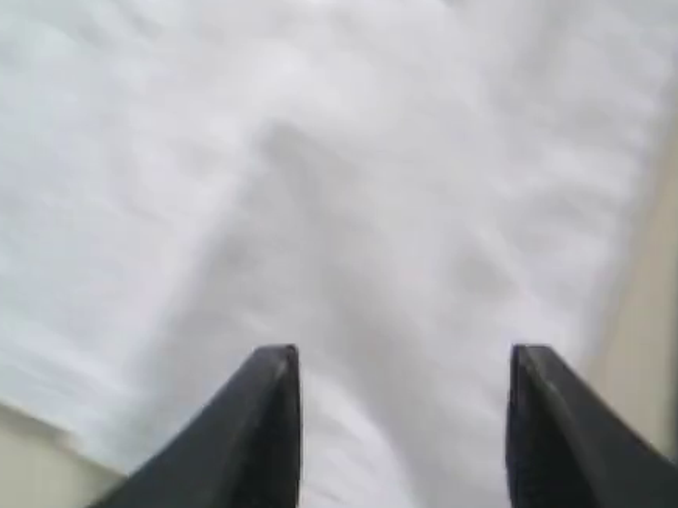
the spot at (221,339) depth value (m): 0.239
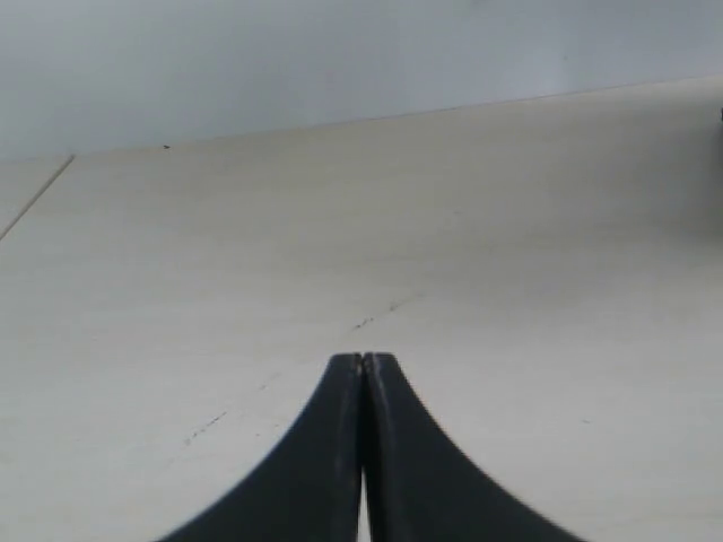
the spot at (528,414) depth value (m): 0.296
